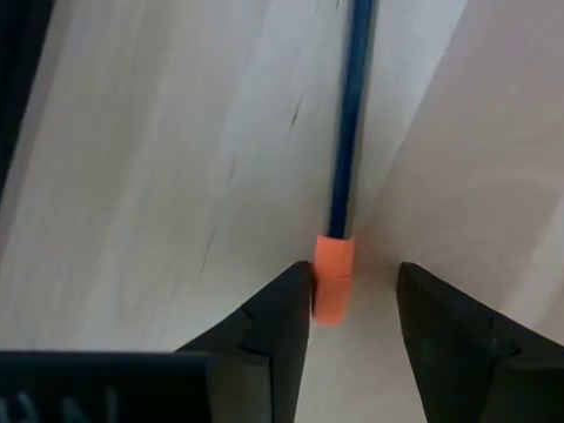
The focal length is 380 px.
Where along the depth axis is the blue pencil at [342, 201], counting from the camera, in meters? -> 0.098
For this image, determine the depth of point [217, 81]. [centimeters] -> 9.8
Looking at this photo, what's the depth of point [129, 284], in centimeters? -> 10.9
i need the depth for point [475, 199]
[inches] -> 3.8
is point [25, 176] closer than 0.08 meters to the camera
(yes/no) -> no
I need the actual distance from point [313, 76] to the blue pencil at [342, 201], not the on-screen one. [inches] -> 1.3
